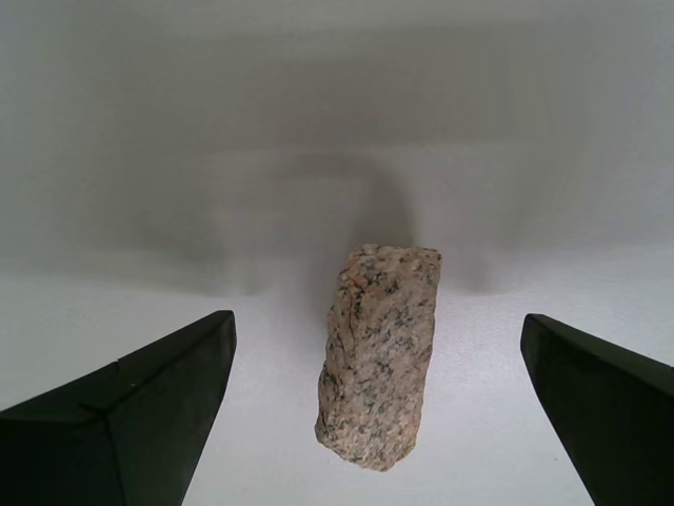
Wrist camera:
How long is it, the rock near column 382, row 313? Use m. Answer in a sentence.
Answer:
Measured along its longest side, the rock near column 382, row 313 is about 0.054 m.
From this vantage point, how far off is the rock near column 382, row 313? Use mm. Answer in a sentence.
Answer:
The distance between the lens and the rock near column 382, row 313 is 83 mm.
